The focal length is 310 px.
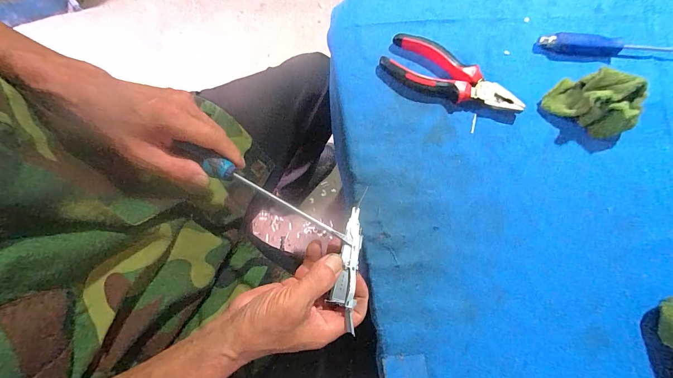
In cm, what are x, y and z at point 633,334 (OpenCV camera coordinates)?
(29.8, 14.7, 31.6)

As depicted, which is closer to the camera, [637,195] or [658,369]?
[658,369]

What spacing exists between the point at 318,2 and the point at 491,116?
95.6 cm

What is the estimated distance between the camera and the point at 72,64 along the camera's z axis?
295 millimetres

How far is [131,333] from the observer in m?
0.316

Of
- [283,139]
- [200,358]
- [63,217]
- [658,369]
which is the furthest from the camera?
[283,139]

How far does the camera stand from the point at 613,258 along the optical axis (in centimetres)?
33.0

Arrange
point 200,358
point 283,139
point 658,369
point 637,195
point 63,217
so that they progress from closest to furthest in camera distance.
point 63,217 → point 200,358 → point 658,369 → point 637,195 → point 283,139

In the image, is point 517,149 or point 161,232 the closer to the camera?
point 161,232

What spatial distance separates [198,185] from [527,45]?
40.3cm

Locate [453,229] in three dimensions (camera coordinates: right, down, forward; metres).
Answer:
(0.123, 0.043, 0.331)

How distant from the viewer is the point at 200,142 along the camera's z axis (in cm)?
30.4

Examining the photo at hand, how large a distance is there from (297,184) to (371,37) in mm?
548

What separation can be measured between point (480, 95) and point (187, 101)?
304mm

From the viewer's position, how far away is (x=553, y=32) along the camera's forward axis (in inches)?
14.36

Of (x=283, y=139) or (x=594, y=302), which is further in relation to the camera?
(x=283, y=139)

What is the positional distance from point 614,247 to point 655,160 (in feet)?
0.378

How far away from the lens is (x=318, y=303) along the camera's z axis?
12.52 inches

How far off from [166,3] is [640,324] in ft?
4.634

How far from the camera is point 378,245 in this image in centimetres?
32.6

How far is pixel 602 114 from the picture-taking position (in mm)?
327

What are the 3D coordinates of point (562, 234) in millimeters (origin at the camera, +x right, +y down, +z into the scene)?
(240, 48, 334)

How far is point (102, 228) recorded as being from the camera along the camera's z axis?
250 millimetres
